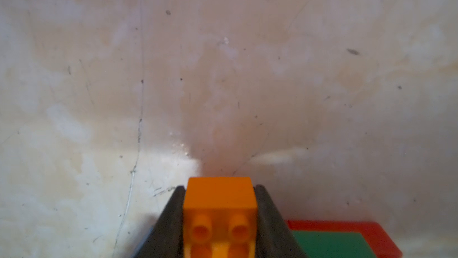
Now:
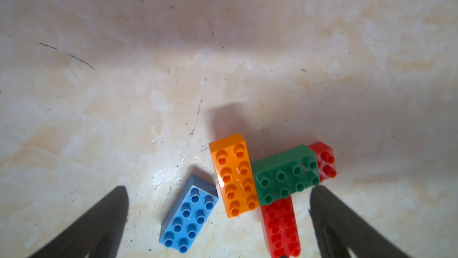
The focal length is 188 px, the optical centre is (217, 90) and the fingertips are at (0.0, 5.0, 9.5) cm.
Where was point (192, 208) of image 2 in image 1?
out of view
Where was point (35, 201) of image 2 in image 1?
out of view
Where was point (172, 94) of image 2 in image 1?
[85, 110]
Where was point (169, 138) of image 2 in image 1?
[98, 178]
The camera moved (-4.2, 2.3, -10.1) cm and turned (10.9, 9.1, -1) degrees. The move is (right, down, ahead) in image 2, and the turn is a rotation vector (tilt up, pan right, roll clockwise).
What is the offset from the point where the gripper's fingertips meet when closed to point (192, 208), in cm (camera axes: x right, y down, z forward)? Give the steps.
In image 1: out of view, so can't triangulate
Estimated depth ≈ 18.4 cm
Right of the camera ≈ -2.5 cm
Down from the camera ≈ 10.8 cm
Offset = (right, down, depth) - fingertips = (-2.5, 10.8, 18.4) - (0.0, 5.0, 9.5) = (-2.5, 5.8, 8.9) cm
Between the fingers? no
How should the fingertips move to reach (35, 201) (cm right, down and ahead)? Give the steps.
In image 1: out of view, so can't triangulate
Estimated depth ≈ 17.8 cm
Right of the camera ≈ -17.3 cm
Down from the camera ≈ 9.9 cm
Offset = (right, down, depth) - fingertips = (-17.3, 9.9, 17.8) - (0.0, 5.0, 9.5) = (-17.3, 4.9, 8.3) cm
Between the fingers? no
